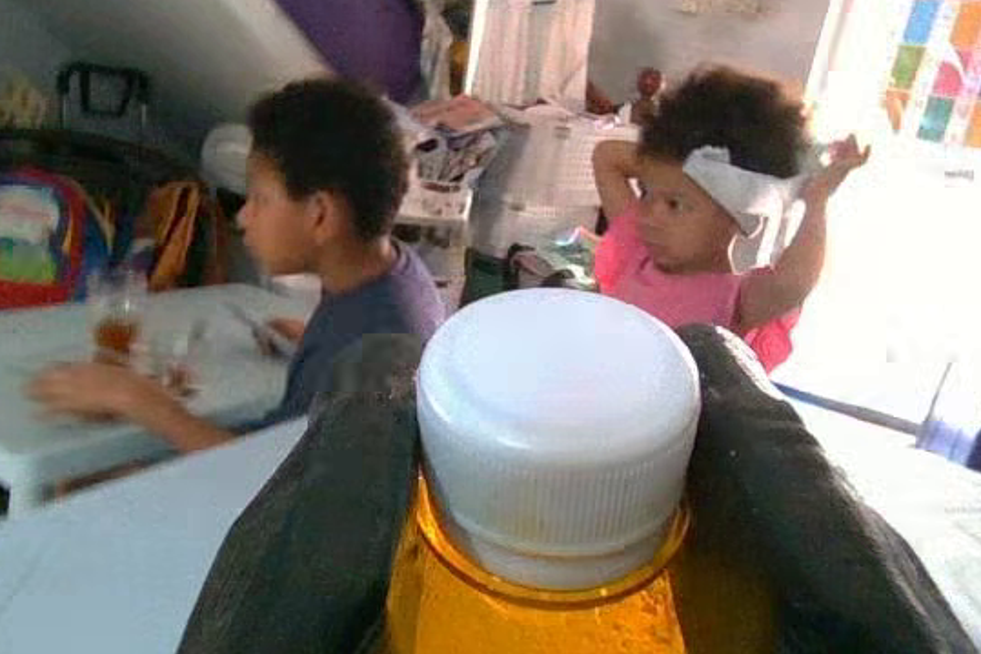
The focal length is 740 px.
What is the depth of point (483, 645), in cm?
6.9
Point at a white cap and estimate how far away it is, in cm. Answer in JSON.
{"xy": [556, 429], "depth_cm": 6.3}
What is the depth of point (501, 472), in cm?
6.3
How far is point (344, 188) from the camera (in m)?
0.854
